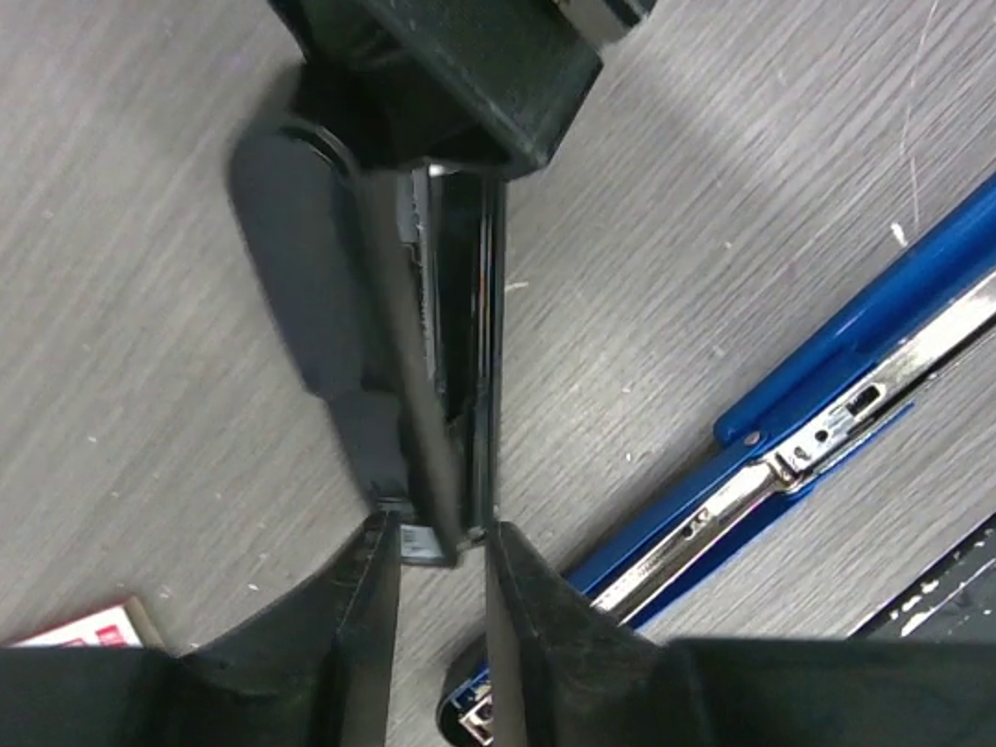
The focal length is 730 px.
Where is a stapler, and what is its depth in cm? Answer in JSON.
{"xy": [956, 287], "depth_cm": 21.3}
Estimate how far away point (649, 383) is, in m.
0.245
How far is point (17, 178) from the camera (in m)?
0.240
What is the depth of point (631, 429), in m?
0.249
